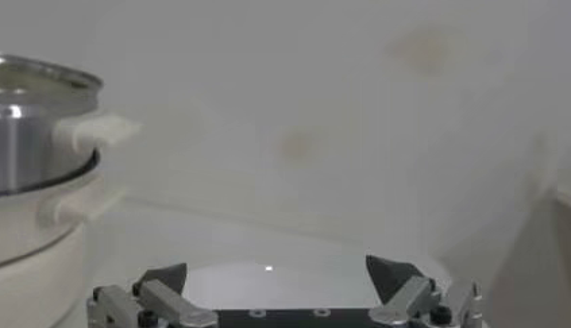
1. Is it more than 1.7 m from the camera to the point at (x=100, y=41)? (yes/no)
no
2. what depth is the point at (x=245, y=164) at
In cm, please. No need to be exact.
71 cm from the camera.
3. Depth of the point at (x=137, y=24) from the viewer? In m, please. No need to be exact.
It's about 0.66 m away.
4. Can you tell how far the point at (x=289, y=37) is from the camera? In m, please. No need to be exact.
The depth is 0.67 m.
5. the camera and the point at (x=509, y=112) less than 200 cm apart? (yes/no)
yes
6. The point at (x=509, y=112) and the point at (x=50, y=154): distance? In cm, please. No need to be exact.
Roughly 64 cm in a straight line.
